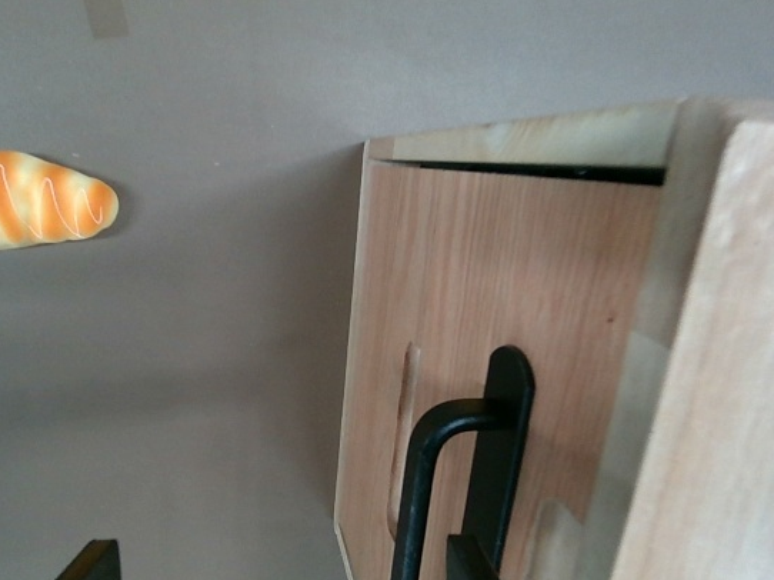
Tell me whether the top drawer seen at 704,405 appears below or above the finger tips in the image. above
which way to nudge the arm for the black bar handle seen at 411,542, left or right right
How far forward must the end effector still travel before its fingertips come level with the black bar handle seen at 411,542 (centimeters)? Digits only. 4.0
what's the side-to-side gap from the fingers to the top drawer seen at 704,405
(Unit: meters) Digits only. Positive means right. +0.099
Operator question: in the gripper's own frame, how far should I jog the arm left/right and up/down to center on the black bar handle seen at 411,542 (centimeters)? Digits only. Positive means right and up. (+4.6, -3.0)
